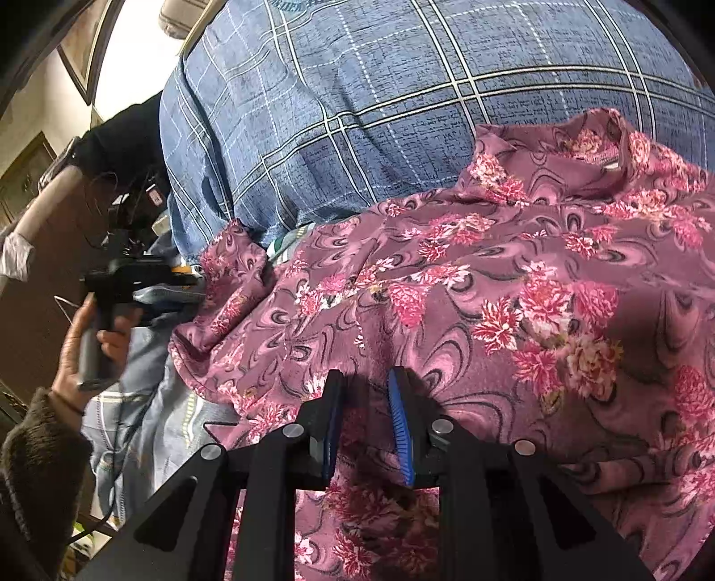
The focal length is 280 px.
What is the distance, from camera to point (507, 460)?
0.203 ft

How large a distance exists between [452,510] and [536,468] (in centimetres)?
2.8

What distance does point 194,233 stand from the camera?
11.31 inches

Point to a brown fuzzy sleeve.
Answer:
(40, 469)

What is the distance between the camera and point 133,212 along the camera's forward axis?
0.414 metres

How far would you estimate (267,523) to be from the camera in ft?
0.139

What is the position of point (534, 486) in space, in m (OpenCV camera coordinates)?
(0.044, 0.046, 0.048)

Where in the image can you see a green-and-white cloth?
(286, 244)

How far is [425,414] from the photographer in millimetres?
85

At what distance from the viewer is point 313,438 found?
0.249 feet

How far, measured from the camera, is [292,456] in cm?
7.0

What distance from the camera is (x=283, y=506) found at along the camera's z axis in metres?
0.049

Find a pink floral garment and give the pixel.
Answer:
(536, 291)

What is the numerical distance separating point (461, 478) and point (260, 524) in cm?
4.9

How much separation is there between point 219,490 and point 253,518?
17mm

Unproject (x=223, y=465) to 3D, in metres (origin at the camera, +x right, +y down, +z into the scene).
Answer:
(-0.039, 0.045, 0.060)

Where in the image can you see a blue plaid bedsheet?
[358, 90]
